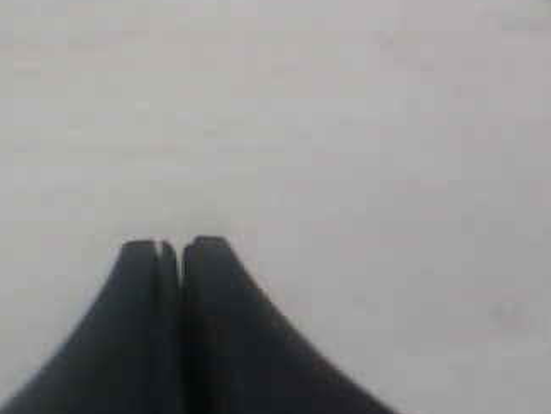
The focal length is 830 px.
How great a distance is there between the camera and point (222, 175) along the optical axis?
44.8 cm

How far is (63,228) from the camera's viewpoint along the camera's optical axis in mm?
405

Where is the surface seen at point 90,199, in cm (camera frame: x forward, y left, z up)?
(42.4, 9.5, 0.3)

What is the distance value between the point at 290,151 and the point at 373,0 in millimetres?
212

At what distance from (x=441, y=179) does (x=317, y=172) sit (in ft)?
0.214

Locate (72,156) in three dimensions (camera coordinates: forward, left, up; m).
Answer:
(0.450, 0.112, 0.027)

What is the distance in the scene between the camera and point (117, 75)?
0.518 m

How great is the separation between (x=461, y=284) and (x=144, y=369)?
1.095 feet

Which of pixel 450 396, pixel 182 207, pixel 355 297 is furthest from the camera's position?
pixel 182 207

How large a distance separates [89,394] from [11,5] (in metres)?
0.559

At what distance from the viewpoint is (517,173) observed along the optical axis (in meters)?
0.471

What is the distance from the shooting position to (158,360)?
8.5 cm

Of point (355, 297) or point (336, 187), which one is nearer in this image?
point (355, 297)

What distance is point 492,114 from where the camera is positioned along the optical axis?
1.693ft

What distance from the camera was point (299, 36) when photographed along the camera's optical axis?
575 mm

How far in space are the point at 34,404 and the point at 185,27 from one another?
522 millimetres

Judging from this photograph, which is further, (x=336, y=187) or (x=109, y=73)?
(x=109, y=73)

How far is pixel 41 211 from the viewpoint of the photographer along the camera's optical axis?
41.2 cm

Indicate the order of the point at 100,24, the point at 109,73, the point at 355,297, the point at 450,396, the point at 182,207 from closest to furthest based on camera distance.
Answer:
the point at 450,396
the point at 355,297
the point at 182,207
the point at 109,73
the point at 100,24

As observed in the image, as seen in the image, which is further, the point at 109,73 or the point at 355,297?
the point at 109,73

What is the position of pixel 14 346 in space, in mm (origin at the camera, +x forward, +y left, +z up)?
(346, 109, -58)

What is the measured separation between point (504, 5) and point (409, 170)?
23.4 cm

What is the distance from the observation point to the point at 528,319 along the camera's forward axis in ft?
1.274
